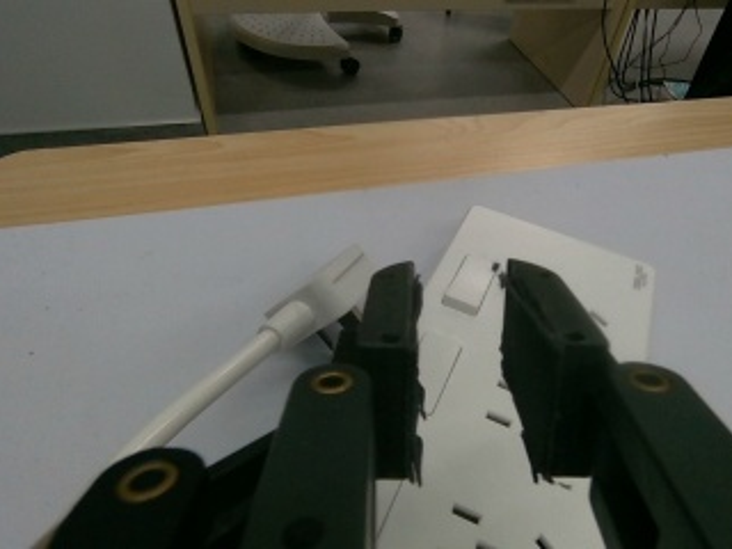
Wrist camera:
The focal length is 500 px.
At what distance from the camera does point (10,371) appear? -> Roughly 188 mm from the viewpoint.
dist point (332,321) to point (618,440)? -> Approximately 118 mm.
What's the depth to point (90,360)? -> Its depth is about 192 mm.
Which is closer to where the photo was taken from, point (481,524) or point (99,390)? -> Should be point (481,524).
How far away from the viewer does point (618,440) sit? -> Estimated at 64 mm.
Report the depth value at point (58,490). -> The camera is 160 mm from point (58,490).
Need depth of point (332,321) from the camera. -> Close to 173 mm.
